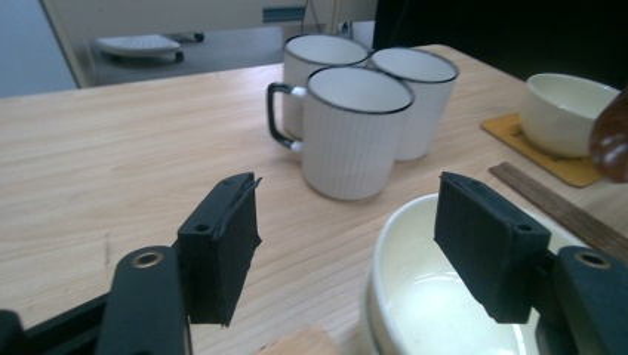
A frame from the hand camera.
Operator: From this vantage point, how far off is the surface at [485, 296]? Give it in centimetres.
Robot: It's about 7.5 centimetres away.
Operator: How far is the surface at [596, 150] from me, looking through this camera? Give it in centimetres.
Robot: Approximately 25.1 centimetres.
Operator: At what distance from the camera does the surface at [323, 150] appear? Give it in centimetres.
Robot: 26.7 centimetres, roughly.
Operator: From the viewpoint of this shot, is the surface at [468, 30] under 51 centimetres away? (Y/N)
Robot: N.
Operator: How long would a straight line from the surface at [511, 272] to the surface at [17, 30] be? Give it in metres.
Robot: roughly 1.552 metres
